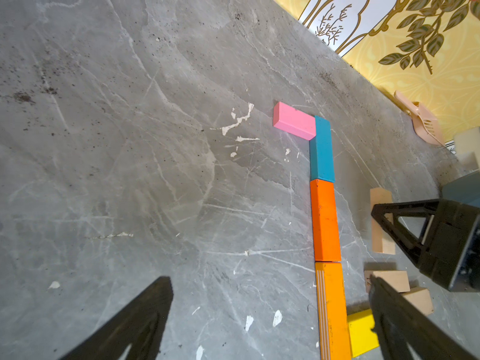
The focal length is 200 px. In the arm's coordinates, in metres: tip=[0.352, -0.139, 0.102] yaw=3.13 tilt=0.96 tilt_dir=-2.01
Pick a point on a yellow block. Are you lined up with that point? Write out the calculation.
Yellow block: pixel (361, 320)
Spot straight below the gripper: (209, 275)
Error right in the image ≈ 0.169 m
Error up in the image ≈ -0.047 m
Image right, in the arm's axes = (cos(yaw), sin(yaw)) = (cos(3.13), sin(3.13)) = (-1.000, 0.012)
Image up, in the arm's axes = (-sin(yaw), cos(yaw)) = (-0.012, -1.000)
Move = error right × image right + error up × image up = 0.169 × (-1.000, 0.012) + (-0.047) × (-0.012, -1.000) = (-0.168, 0.049) m
Goal = tip + move = (0.352, -0.139) + (-0.168, 0.049) = (0.184, -0.090) m
Length of the move = √((-0.168)² + 0.049²) = 0.175 m
Lined up (within 0.02 m)? 0.175 ≥ 0.02, so no
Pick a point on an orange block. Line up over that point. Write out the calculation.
Orange block: pixel (325, 225)
Spot straight below the gripper: (209, 275)
Error right in the image ≈ 0.126 m
Error up in the image ≈ 0.046 m
Image right, in the arm's axes = (cos(yaw), sin(yaw)) = (cos(3.13), sin(3.13)) = (-1.000, 0.012)
Image up, in the arm's axes = (-sin(yaw), cos(yaw)) = (-0.012, -1.000)
Move = error right × image right + error up × image up = 0.126 × (-1.000, 0.012) + 0.046 × (-0.012, -1.000) = (-0.127, -0.044) m
Goal = tip + move = (0.352, -0.139) + (-0.127, -0.044) = (0.225, -0.183) m
Length of the move = √((-0.127)² + (-0.044)²) = 0.134 m
Lined up to begin with (within 0.02 m)? 0.134 ≥ 0.02, so no
